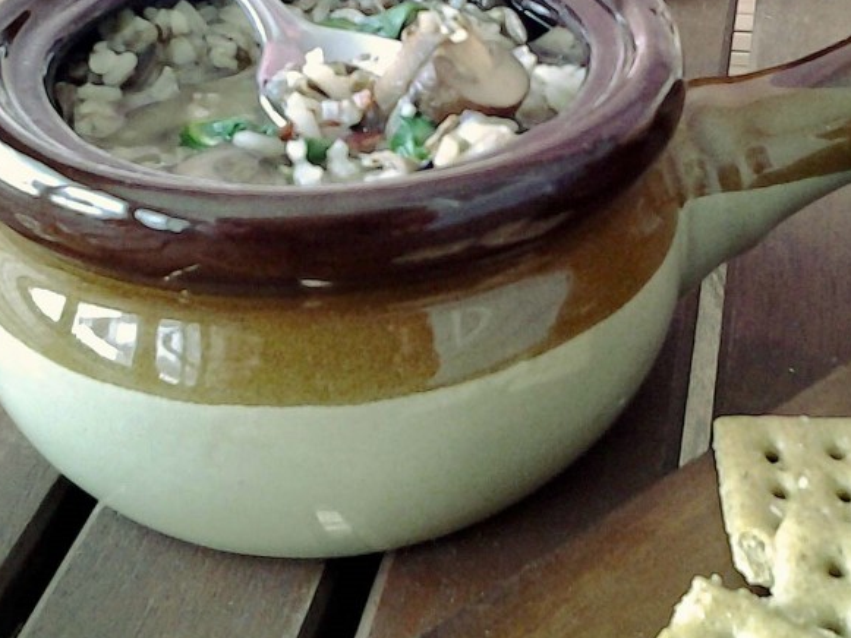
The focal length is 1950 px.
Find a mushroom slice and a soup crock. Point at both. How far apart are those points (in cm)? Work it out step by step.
Mushroom slice: at (470, 78), depth ≈ 33.5 cm
Soup crock: at (428, 265), depth ≈ 28.8 cm
Offset across the image ≈ 2.9 cm
Depth offset = 33.5 − 28.8 = 4.7 cm
Distance = √(offset across the image² + depth offset²) = √(2.9² + 4.7²) = 5.5 cm
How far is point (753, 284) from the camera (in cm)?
37.8
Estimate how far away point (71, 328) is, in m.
0.300
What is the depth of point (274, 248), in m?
0.281
